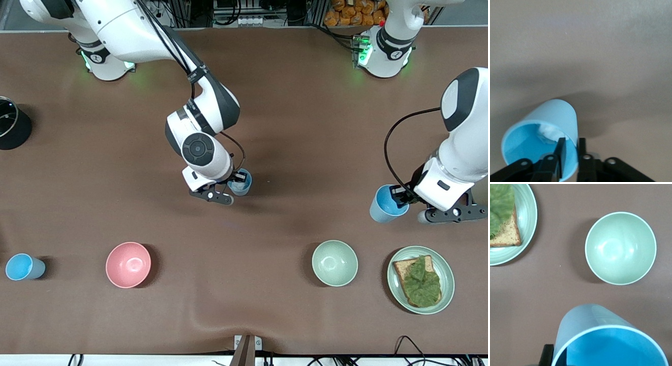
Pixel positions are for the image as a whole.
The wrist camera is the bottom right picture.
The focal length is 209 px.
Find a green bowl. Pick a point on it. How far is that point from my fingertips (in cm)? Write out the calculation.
Where the fingertips would meet: pixel (554, 364), depth ~ 16.4 cm
Green bowl: pixel (620, 249), depth ~ 42.9 cm
Forward = object depth - fingertip depth = 42.9 - 16.4 = 26.5 cm
Right of the fingertips ~ 11.9 cm
Down from the fingertips ~ -13.7 cm
Distance = sqrt(forward**2 + right**2 + down**2) = sqrt(26.5**2 + 11.9**2 + (-13.7)**2) = 32.1 cm
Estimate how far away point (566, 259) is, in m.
0.436
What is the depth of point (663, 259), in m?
0.447
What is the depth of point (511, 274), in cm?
43.2
